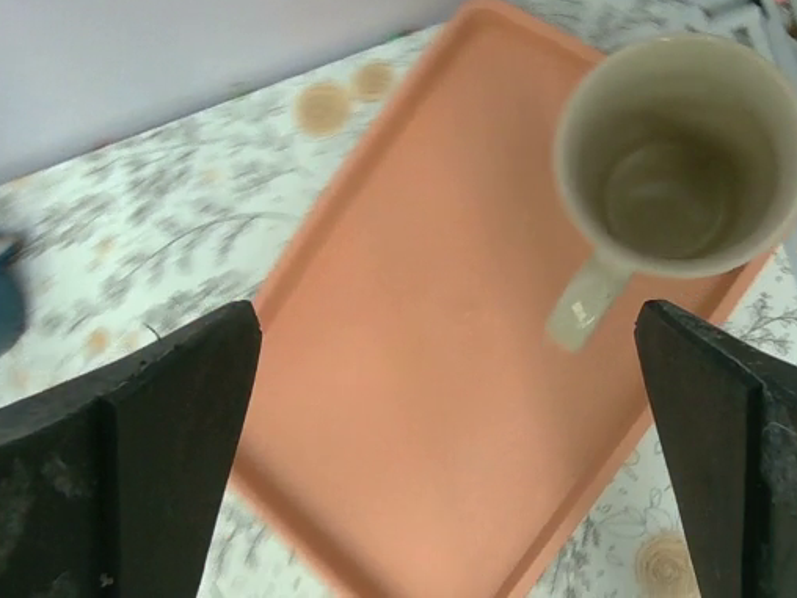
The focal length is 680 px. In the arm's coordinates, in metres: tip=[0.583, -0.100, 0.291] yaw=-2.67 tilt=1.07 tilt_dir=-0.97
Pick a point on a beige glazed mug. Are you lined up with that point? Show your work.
Beige glazed mug: at (681, 134)
Where the gripper would land if it went straight down: (557, 336)
Offset right in the image: about 0.072 m
Offset up in the image: about 0.101 m
Image right, in the arm's axes = (cos(yaw), sin(yaw)) = (cos(-2.67), sin(-2.67)) = (-0.891, -0.454)
Image up, in the arm's axes = (-sin(yaw), cos(yaw)) = (0.454, -0.891)
Move = offset right * image right + offset up * image up = 0.072 * (-0.891, -0.454) + 0.101 * (0.454, -0.891) = (-0.018, -0.123) m
Target = tip + move = (0.583, -0.100) + (-0.018, -0.123) = (0.565, -0.223) m
Distance to move = sqrt((-0.018)^2 + (-0.123)^2) = 0.124 m
Lined up (within 0.02 m)? 0.124 >= 0.02, so no
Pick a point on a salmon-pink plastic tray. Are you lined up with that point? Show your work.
Salmon-pink plastic tray: at (441, 437)
Where the gripper would land if it went straight down: (557, 336)
Offset right in the image: about -0.071 m
Offset up in the image: about -0.058 m
Image right, in the arm's axes = (cos(yaw), sin(yaw)) = (cos(-2.67), sin(-2.67)) = (-0.891, -0.454)
Image up, in the arm's axes = (-sin(yaw), cos(yaw)) = (0.454, -0.891)
Move = offset right * image right + offset up * image up = -0.071 * (-0.891, -0.454) + (-0.058) * (0.454, -0.891) = (0.037, 0.084) m
Target = tip + move = (0.583, -0.100) + (0.037, 0.084) = (0.620, -0.016) m
Distance to move = sqrt(0.037^2 + 0.084^2) = 0.092 m
Lined up (within 0.02 m)? 0.092 >= 0.02, so no
